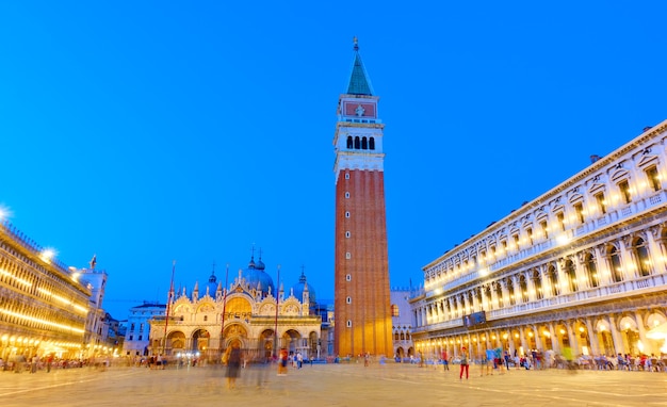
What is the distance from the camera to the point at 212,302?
7731 centimetres

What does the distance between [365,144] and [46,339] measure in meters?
50.2

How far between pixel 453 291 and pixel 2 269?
47033 millimetres

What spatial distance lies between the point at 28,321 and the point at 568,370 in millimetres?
49799

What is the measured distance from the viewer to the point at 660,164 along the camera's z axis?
88.1 ft

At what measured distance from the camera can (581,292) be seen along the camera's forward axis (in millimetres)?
32625

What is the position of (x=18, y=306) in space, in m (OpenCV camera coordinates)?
(-30.63, 10.00, 44.34)

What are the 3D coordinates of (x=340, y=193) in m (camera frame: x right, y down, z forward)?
(1.07, -1.56, 70.38)

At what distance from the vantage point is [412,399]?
11.5m

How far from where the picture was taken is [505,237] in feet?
148

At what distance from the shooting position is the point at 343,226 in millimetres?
67688

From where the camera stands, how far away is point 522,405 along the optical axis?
9680 mm

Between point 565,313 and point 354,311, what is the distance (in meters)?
33.6

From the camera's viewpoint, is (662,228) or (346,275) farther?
(346,275)

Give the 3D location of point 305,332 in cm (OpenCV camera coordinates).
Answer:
(-460, 2111, 7431)

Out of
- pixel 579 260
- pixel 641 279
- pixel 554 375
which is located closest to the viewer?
pixel 554 375

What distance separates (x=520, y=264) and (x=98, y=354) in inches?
2837

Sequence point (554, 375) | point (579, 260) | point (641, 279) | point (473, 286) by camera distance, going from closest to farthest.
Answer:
point (554, 375)
point (641, 279)
point (579, 260)
point (473, 286)

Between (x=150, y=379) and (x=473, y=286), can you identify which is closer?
(x=150, y=379)

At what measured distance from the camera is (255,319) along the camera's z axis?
75188 millimetres

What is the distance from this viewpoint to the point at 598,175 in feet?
106

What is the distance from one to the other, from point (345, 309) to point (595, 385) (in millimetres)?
49770

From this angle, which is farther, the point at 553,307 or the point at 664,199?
the point at 553,307
